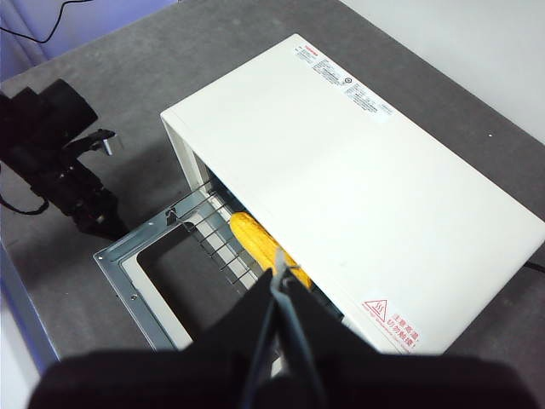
Q1. Along the viewing direction, how far away is point (402, 138)?
A1. about 395 mm

Q2. Along the viewing direction, how far away is point (58, 323)?
A2. about 501 mm

Q3. Given point (456, 173) and point (39, 47), return the one closer to the camera.
A3. point (456, 173)

Q4. Camera distance of point (274, 279)?
A4. about 114 mm

